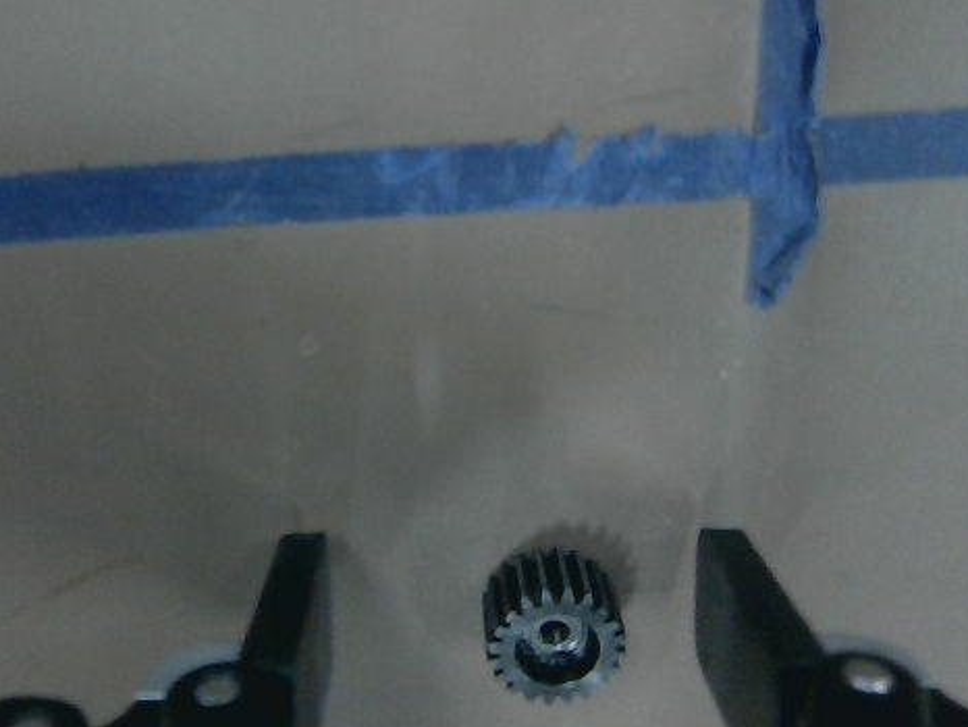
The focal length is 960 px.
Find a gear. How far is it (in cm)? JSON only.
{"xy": [551, 609], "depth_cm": 14.9}
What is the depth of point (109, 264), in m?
0.138
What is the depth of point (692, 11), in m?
0.129
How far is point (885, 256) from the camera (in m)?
0.141
